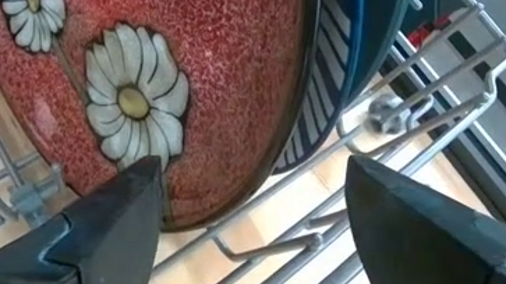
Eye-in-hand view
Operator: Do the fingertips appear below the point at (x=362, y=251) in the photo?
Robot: No.
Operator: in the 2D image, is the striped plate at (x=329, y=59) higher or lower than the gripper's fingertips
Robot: Higher.
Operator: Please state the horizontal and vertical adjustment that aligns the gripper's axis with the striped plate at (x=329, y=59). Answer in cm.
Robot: Right 1.4 centimetres; up 2.5 centimetres.
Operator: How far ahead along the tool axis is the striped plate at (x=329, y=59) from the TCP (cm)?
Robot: 1.2 centimetres.
